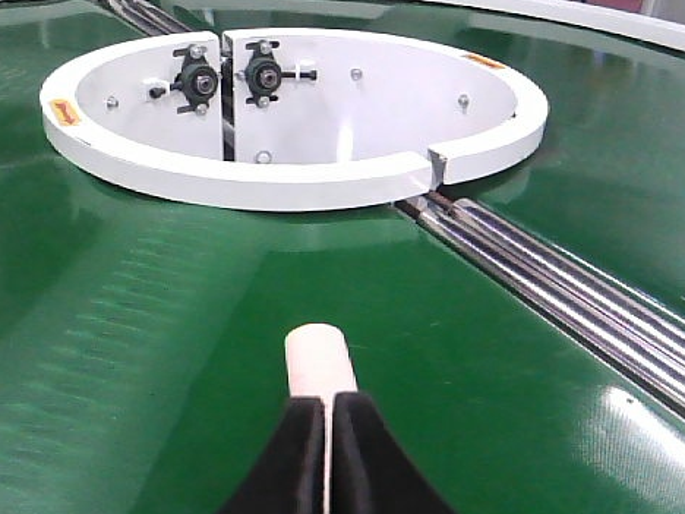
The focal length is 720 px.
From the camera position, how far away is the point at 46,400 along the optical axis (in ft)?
1.533

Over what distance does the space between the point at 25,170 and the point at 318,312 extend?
38.6cm

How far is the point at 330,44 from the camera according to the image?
3.938ft

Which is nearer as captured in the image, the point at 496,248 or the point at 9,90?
the point at 496,248

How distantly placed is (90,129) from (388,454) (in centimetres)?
72.8

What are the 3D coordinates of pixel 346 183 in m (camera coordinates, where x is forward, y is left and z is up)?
(0.709, -0.003, 0.071)

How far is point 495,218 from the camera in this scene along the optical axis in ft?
2.412

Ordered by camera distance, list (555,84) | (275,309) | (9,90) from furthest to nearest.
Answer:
(555,84), (9,90), (275,309)

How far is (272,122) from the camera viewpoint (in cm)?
123.3

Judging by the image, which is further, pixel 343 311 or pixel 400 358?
pixel 343 311

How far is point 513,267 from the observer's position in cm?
65.5

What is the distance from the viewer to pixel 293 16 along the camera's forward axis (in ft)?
4.829

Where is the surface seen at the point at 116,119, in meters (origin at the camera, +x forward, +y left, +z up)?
(1.003, 0.311, 0.190)

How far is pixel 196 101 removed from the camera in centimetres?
113.1

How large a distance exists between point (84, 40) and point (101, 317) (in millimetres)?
816

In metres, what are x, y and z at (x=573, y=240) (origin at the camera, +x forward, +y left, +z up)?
(0.709, -0.221, 0.015)

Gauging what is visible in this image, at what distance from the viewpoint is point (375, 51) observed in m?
1.192

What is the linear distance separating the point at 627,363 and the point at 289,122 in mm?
821

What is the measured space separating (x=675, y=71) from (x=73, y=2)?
3.671 feet

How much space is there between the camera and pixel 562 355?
548 millimetres

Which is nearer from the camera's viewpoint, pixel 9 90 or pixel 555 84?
pixel 9 90

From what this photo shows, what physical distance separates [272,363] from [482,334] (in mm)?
165

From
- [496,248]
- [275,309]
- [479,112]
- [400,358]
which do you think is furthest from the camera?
[479,112]
